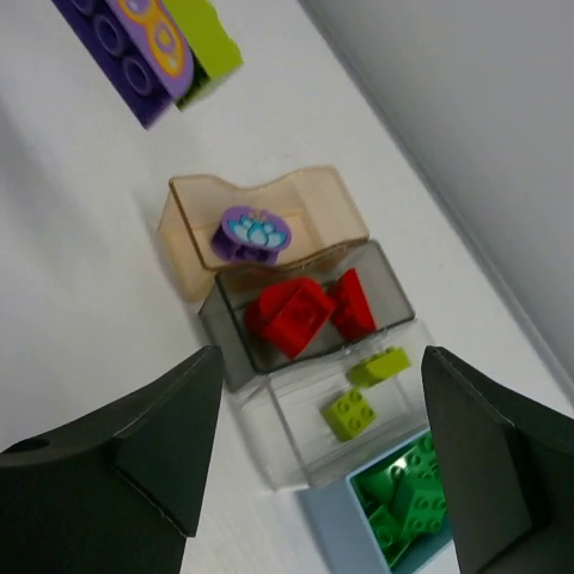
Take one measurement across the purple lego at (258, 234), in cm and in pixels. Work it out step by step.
Physical span ≈ 6.4 cm
Endpoints: (216, 232), (291, 237)
Span in pixels = √((291 - 216)² + (237 - 232)²) = 75 px
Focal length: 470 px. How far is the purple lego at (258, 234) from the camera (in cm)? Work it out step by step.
Distance from the camera = focal length × physical span / span in pixels = 470 × 6.4 / 75 = 40.1 cm
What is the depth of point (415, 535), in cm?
32.8
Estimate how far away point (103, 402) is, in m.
0.317
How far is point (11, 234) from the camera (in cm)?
33.4
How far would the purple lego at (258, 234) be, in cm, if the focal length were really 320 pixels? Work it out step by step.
Distance from the camera = focal length × physical span / span in pixels = 320 × 6.4 / 75 = 27.3 cm
